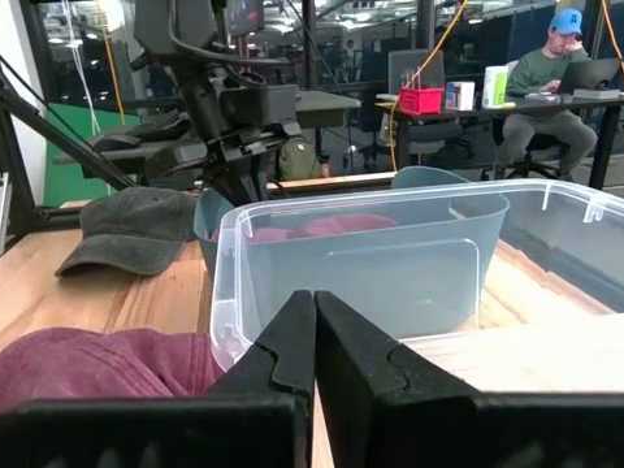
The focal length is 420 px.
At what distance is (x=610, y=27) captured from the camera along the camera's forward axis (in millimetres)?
3152

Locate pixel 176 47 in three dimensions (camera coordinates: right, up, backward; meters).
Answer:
(-0.105, 0.144, -0.317)

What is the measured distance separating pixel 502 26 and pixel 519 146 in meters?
1.229

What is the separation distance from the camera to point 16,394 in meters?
0.268

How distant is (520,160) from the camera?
3097mm

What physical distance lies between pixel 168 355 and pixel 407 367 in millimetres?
268

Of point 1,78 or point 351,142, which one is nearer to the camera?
point 1,78

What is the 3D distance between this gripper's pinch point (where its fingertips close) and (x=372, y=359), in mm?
40

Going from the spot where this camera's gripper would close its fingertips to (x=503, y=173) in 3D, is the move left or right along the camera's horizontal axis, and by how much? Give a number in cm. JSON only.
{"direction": "right", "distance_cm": 132.0}

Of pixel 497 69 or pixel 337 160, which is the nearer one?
pixel 497 69

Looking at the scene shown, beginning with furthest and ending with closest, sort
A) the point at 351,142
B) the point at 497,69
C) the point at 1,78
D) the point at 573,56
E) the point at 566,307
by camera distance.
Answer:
the point at 351,142 → the point at 573,56 → the point at 497,69 → the point at 1,78 → the point at 566,307

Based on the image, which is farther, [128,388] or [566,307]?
[566,307]

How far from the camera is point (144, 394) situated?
26.1 centimetres

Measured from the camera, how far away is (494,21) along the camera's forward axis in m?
3.479

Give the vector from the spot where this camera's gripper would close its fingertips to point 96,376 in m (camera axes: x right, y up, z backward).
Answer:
(-0.142, -0.074, -0.152)

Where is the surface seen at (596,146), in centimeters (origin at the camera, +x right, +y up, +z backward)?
(202.3, 62.8, -317.1)

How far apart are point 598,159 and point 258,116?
353.6 cm

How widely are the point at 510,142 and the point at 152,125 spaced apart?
250.8cm

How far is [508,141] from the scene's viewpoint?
114.62 inches

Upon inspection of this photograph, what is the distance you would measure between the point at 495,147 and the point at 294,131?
3277 millimetres

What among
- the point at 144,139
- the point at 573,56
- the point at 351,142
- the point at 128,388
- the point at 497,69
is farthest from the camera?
the point at 351,142

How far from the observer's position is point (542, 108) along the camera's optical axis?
258.0 cm

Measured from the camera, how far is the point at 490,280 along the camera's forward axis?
1.555 ft

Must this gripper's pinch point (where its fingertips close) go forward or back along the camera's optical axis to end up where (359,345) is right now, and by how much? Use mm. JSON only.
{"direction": "back", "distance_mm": 34}

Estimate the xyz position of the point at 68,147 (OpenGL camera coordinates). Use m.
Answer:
(-0.402, 0.143, -0.660)

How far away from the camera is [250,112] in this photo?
0.384 m

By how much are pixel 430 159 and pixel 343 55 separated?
1.136 m
